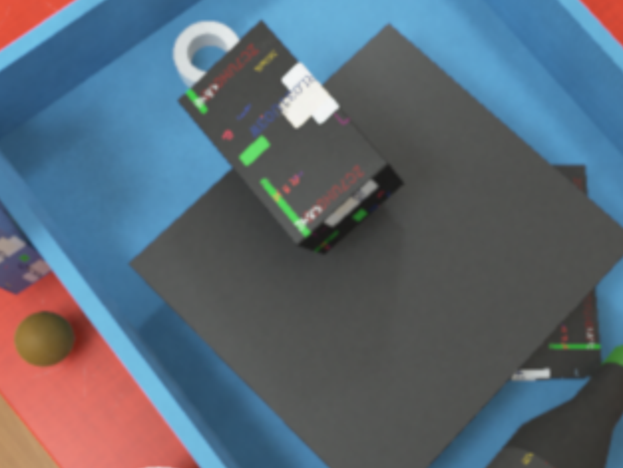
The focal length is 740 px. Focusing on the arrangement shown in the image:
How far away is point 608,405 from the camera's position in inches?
18.17

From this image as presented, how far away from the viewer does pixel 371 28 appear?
603mm

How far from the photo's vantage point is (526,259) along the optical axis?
0.50m

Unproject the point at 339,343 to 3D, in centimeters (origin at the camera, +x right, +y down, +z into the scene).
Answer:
(1.8, 7.2, 48.1)

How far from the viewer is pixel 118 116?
0.58m

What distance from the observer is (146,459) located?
0.52 metres

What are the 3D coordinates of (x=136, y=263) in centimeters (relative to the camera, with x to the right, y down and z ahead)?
(-11.8, 2.1, 49.8)

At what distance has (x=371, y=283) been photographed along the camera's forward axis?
19.39 inches

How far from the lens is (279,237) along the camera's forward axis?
19.78 inches

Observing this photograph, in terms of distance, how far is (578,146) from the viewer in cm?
58.0

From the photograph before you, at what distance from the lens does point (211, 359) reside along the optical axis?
53.6 centimetres
